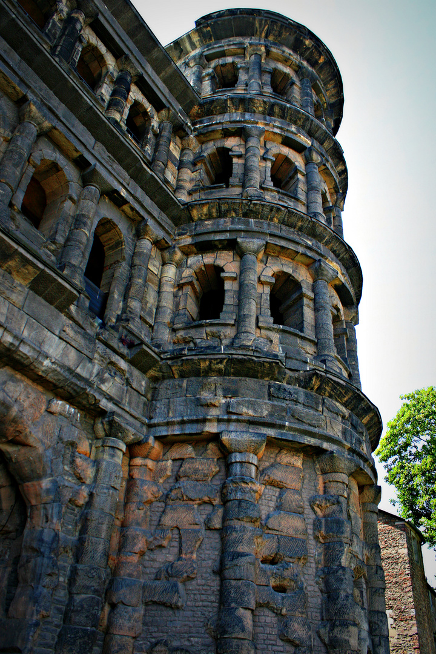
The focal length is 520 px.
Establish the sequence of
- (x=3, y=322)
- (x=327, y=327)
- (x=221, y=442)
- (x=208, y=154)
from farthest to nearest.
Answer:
1. (x=208, y=154)
2. (x=327, y=327)
3. (x=221, y=442)
4. (x=3, y=322)

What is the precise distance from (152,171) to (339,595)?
29.6 ft

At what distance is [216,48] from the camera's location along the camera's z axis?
1769 cm

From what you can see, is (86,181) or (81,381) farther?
(86,181)

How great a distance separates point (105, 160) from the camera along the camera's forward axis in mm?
10617

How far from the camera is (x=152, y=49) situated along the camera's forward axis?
1342 cm

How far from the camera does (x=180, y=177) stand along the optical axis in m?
13.6

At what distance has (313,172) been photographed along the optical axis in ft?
47.7

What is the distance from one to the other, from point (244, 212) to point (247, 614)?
8.20m

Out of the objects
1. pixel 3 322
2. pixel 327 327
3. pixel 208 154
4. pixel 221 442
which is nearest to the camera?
pixel 3 322

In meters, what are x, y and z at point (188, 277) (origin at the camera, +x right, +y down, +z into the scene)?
(-0.66, -1.12, 11.57)

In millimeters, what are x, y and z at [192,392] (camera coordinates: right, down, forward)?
(-471, 1193, 9492)

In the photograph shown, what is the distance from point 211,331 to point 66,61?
612 centimetres

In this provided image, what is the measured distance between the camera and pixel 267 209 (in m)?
12.0

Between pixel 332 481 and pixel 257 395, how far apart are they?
1979 millimetres

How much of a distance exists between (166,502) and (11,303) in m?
4.12

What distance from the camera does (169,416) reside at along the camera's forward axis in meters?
9.34

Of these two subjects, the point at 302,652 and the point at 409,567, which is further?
the point at 409,567

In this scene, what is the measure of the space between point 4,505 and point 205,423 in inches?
133

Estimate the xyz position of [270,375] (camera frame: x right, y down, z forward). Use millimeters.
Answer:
(967, 888, 9562)

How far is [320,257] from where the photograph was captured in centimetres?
1239

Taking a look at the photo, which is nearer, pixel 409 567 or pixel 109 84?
pixel 109 84

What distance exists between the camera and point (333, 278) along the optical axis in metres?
12.4
